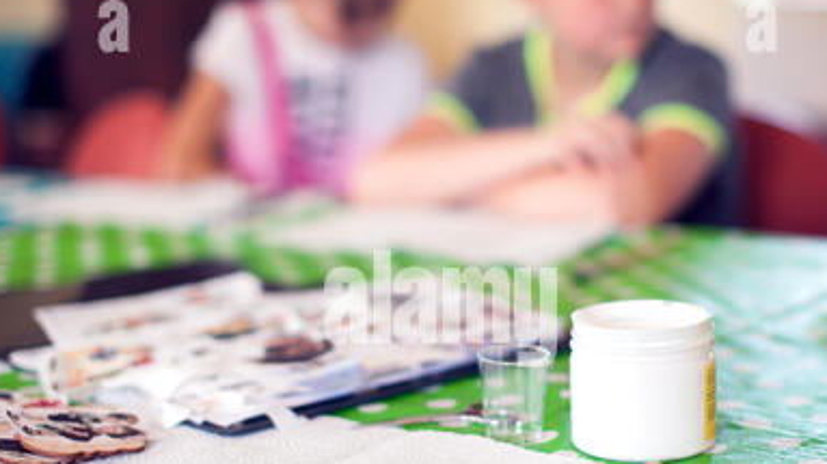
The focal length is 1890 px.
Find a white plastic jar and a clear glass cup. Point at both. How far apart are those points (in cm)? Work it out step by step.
White plastic jar: at (644, 380), depth ≈ 101.6 cm
Clear glass cup: at (514, 391), depth ≈ 110.1 cm
Difference across the image ≈ 6.7 cm
Depth difference = 110.1 − 101.6 = 8.5 cm
Distance = √(difference across the image² + depth difference²) = √(6.7² + 8.5²) = 10.8 cm
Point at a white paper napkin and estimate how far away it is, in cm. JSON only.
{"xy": [134, 201], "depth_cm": 190.9}
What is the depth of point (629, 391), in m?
1.020
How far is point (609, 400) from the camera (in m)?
1.026
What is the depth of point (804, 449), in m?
1.050
